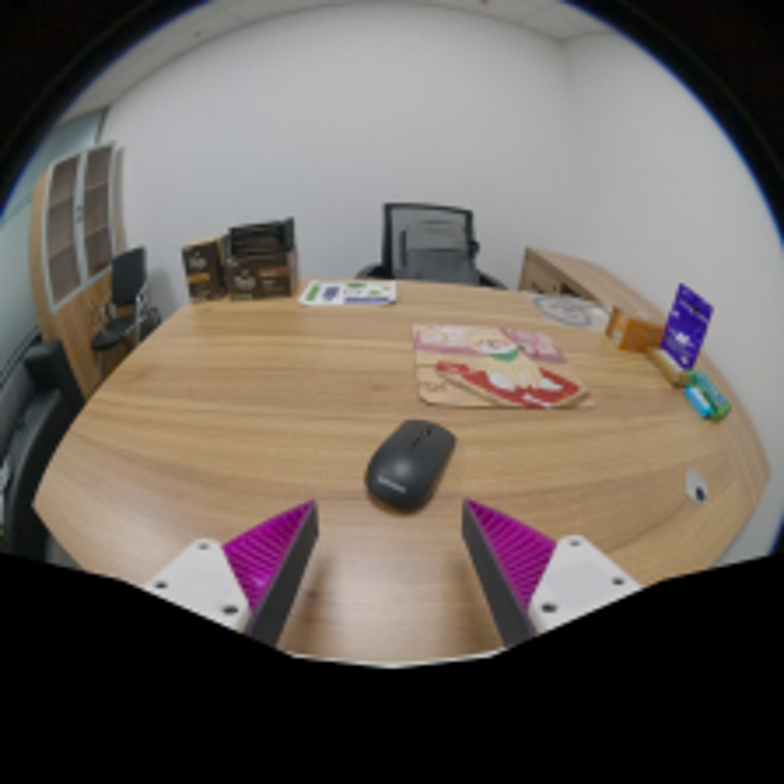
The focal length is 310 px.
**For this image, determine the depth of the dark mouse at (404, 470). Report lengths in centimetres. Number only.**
24.6

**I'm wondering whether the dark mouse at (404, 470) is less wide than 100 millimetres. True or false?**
true

